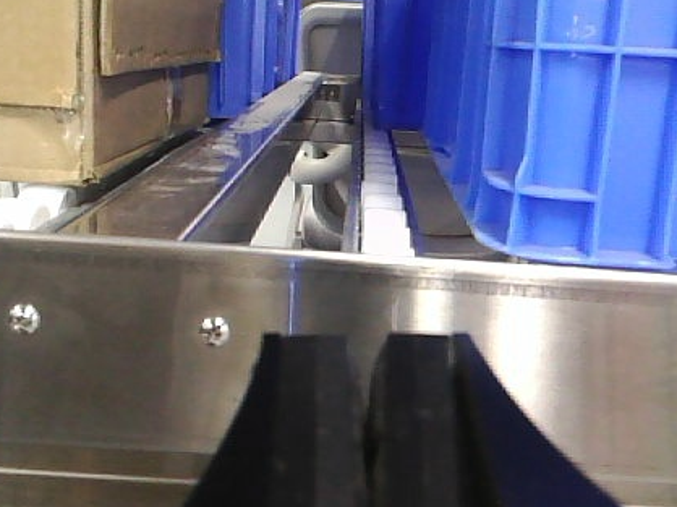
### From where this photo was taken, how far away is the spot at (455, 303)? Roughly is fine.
24 centimeters

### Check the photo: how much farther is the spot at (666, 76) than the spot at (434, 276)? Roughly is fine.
4 centimeters

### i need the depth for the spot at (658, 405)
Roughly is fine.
25 centimeters

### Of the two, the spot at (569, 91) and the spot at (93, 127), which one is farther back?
the spot at (93, 127)

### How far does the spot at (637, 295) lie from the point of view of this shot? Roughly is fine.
24 centimeters

